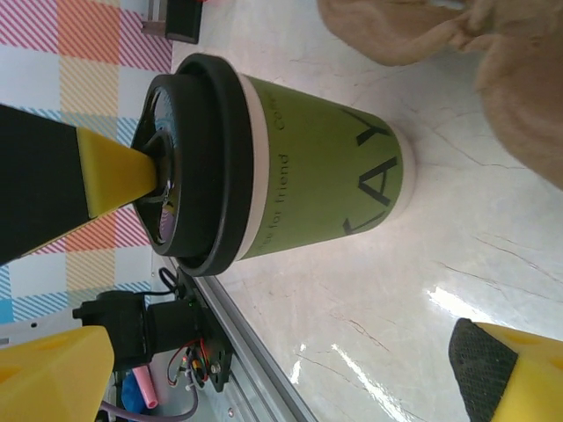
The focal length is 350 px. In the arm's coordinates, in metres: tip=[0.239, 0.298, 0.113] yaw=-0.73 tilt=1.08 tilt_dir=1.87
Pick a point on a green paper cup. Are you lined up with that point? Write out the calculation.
Green paper cup: pixel (326, 176)
Where the gripper would land if lowered vertically: (486, 292)
Gap right in the picture ≈ -0.023 m
Gap up in the picture ≈ 0.049 m
Picture right, in the arm's axes = (cos(yaw), sin(yaw)) = (cos(-0.73), sin(-0.73)) = (0.745, -0.667)
Picture up, in the arm's axes = (-sin(yaw), cos(yaw)) = (0.667, 0.745)
Move = gap right × picture right + gap up × picture up = -0.023 × (0.745, -0.667) + 0.049 × (0.667, 0.745) = (0.016, 0.052) m
Goal = tip + move = (0.239, 0.298) + (0.016, 0.052) = (0.255, 0.350) m
Length of the move = √(0.016² + 0.052²) = 0.054 m
Lined up (within 0.02 m)? 0.054 ≥ 0.02, so no
